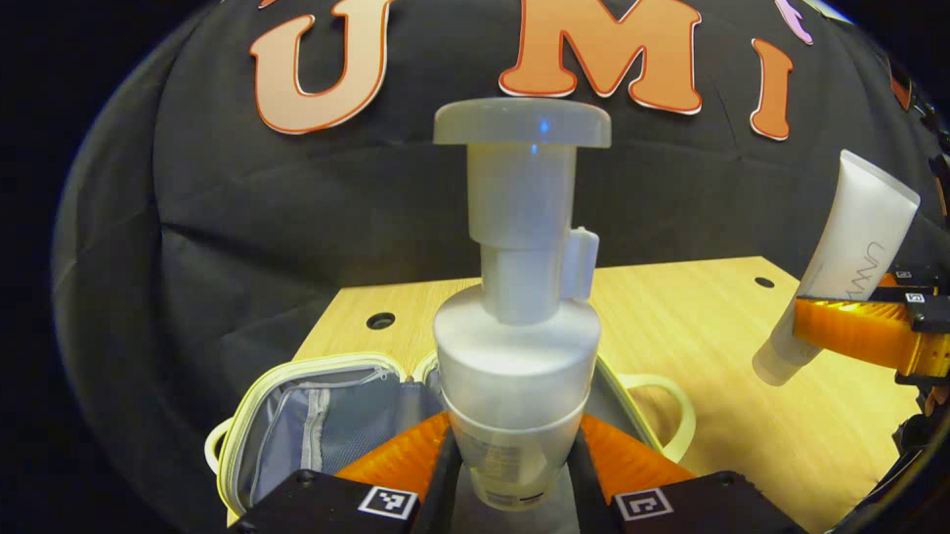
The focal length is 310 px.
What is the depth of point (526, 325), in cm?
8.1
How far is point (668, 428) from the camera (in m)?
0.31
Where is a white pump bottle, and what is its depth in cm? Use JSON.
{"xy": [519, 324], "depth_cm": 8.1}
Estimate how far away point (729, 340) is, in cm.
44.4
